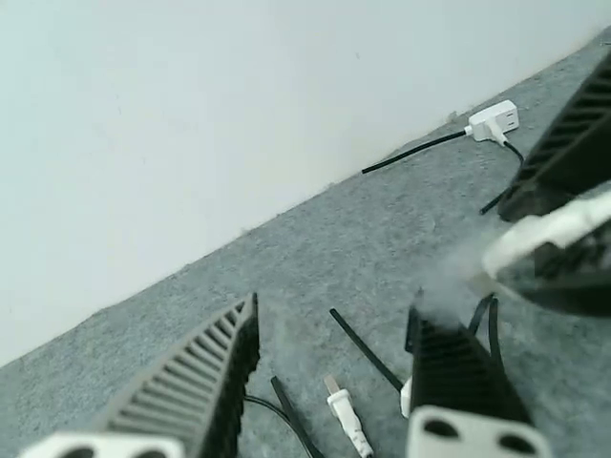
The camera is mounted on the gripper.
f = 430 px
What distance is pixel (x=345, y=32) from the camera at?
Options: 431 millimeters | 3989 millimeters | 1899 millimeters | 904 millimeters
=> 431 millimeters
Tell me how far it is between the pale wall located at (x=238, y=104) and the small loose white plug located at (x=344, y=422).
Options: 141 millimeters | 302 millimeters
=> 302 millimeters
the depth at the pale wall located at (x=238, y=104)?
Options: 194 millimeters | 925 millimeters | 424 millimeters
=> 424 millimeters
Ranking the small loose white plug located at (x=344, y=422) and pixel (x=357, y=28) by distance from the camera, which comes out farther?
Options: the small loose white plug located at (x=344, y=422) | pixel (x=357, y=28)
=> pixel (x=357, y=28)
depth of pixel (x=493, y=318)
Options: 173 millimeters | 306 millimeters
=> 306 millimeters
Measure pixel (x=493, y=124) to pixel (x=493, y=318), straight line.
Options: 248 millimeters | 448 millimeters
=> 248 millimeters
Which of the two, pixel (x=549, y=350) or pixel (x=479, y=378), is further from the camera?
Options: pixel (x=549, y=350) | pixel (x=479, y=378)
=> pixel (x=549, y=350)
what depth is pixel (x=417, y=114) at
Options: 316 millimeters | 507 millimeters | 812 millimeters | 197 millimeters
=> 507 millimeters
